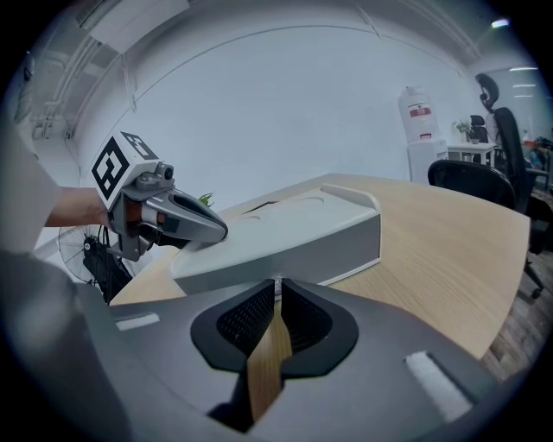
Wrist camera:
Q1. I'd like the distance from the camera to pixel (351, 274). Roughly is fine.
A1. Approx. 13 cm

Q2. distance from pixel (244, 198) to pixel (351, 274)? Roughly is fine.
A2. Approx. 92 cm

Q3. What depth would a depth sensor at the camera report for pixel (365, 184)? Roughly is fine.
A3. Approx. 42 cm

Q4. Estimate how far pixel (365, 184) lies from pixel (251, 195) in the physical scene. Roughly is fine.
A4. Approx. 75 cm

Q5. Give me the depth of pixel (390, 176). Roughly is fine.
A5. Approx. 93 cm

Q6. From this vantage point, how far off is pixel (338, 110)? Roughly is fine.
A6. Approx. 76 cm

